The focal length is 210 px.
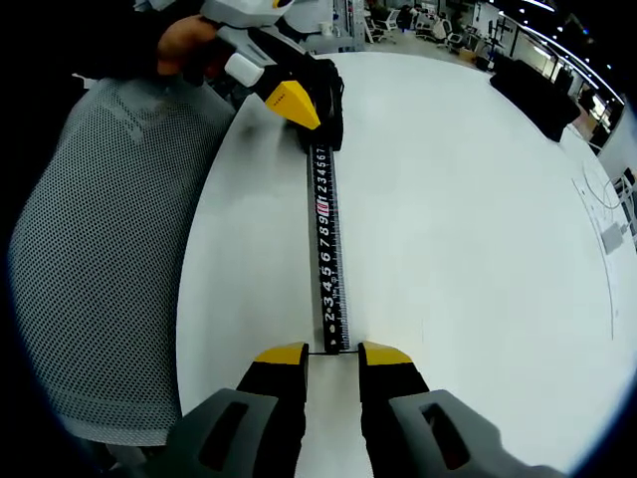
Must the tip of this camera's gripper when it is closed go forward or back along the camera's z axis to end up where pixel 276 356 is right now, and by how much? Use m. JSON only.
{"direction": "back", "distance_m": 0.037}

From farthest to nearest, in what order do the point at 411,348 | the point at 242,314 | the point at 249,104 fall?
the point at 249,104, the point at 242,314, the point at 411,348

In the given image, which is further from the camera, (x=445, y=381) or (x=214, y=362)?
(x=214, y=362)

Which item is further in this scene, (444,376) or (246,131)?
(246,131)

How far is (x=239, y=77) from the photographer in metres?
0.120

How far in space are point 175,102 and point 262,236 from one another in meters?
0.231

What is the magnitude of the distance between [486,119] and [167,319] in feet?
1.611

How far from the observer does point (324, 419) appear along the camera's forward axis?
10.4cm

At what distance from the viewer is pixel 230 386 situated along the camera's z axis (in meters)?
0.117

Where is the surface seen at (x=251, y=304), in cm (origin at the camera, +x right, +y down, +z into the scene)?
(-5.5, 4.3, 14.3)

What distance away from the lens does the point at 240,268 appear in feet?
0.509

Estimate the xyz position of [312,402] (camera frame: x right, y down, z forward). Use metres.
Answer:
(-0.009, 0.103, 0.110)

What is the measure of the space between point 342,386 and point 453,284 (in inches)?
4.12

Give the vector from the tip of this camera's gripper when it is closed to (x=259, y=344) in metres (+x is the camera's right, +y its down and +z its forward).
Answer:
(-0.051, 0.007, 0.005)

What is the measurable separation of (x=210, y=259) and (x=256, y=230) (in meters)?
0.048

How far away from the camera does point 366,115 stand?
0.725ft

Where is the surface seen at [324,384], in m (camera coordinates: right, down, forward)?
(-0.001, 0.090, 0.115)

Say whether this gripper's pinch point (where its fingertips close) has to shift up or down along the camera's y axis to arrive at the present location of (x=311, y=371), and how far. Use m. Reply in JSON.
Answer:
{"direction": "down", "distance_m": 0.021}

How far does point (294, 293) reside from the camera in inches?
5.63

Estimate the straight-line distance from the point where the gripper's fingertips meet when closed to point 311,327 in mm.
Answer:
17

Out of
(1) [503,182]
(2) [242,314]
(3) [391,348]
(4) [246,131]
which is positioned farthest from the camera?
(4) [246,131]

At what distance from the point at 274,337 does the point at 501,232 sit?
8.17 inches

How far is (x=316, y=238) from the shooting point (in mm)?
159

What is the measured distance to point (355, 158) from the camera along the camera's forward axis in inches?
7.45

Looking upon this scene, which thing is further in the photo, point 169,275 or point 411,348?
point 169,275

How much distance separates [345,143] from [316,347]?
7.38 inches

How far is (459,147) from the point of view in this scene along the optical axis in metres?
0.188
